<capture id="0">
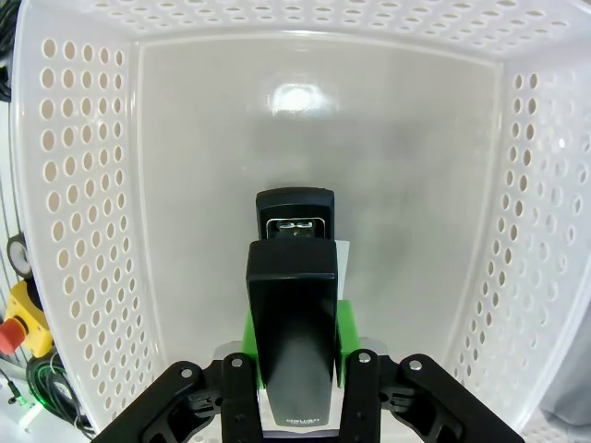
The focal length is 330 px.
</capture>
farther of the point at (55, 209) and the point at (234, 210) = the point at (234, 210)
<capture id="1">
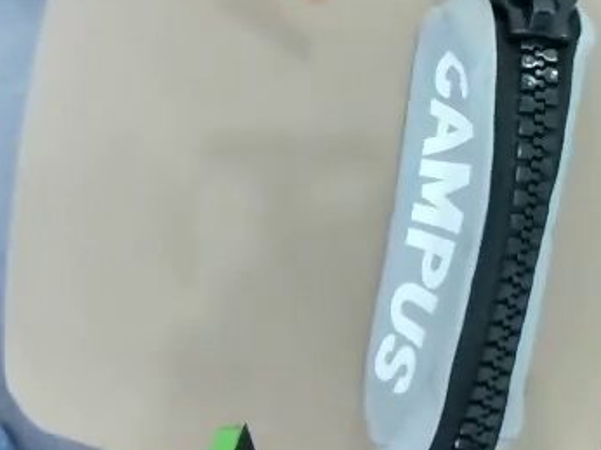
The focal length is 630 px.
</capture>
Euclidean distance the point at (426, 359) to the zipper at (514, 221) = 0.071 m
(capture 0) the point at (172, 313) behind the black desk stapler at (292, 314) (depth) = 0.092 m
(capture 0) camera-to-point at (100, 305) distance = 0.138 m
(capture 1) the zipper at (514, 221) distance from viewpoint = 0.200 m
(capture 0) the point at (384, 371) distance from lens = 0.102 m
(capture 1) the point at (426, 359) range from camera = 0.241 m
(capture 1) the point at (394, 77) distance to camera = 0.292 m
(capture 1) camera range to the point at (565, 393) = 0.301 m
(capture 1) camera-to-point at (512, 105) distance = 0.201 m
